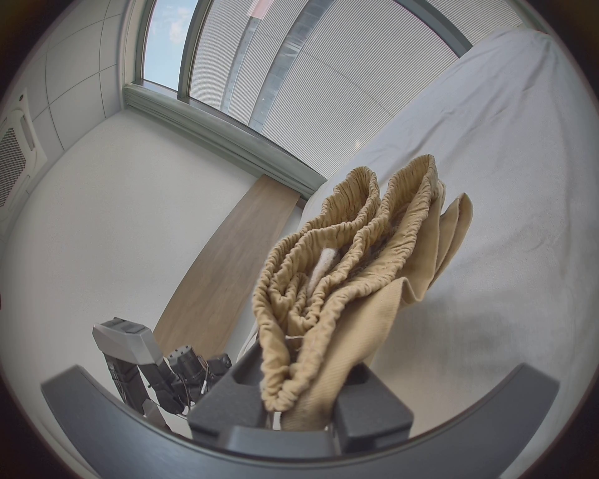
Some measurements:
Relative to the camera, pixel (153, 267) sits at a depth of 31.1 in.
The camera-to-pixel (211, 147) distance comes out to 49.5 in.
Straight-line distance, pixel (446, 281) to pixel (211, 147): 68.7 in.
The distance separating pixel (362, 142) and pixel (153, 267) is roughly 63.7 in.
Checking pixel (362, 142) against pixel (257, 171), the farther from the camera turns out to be pixel (257, 171).
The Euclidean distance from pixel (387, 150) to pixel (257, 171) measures 43.1 in.
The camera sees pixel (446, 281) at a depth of 7.1 in.
